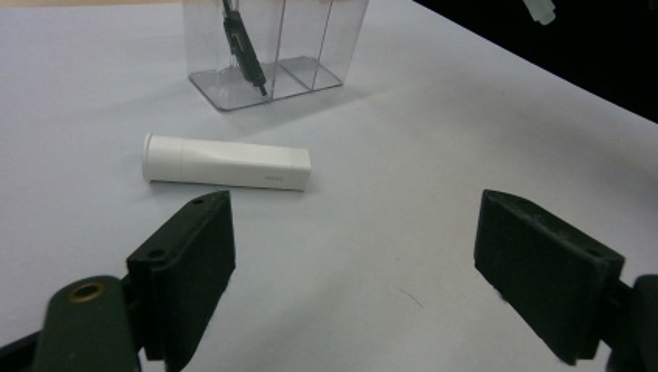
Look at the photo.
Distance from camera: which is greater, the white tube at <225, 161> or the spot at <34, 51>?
the spot at <34, 51>
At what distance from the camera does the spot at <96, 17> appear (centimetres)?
roughly 30.0 cm
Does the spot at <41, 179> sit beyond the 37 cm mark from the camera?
no
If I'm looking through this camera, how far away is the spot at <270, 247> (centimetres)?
roughly 17.1 cm
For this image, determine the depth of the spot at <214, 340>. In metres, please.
roughly 0.134 m
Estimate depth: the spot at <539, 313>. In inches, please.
roughly 3.0 in
